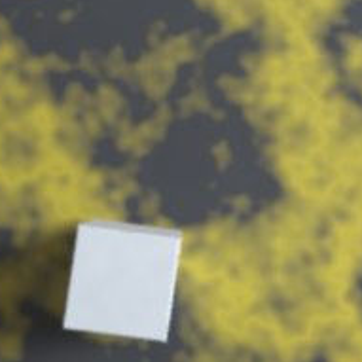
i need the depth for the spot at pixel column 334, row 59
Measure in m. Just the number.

0.165

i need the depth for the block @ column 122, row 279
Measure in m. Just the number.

0.141

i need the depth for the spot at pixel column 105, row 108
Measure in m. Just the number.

0.166

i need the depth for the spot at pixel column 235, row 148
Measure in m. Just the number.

0.165

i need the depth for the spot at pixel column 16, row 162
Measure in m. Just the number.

0.167

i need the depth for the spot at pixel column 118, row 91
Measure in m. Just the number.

0.166

